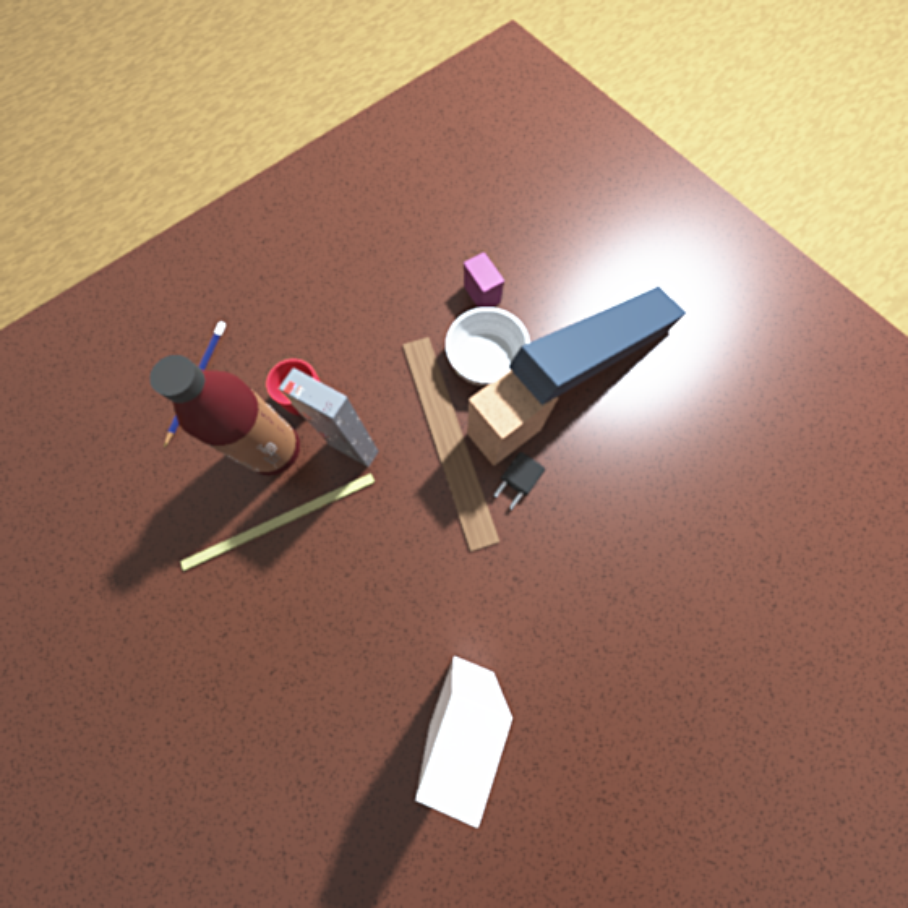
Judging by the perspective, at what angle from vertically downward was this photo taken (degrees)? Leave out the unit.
16
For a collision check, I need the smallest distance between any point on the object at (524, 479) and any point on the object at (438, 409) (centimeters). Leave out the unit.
1
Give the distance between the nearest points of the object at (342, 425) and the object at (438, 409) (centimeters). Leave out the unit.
6
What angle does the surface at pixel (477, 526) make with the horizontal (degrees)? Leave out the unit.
0
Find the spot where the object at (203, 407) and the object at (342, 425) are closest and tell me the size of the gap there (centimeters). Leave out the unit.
3
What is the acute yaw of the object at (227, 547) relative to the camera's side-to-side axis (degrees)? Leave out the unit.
26
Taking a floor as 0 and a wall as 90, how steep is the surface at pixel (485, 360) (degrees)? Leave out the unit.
0
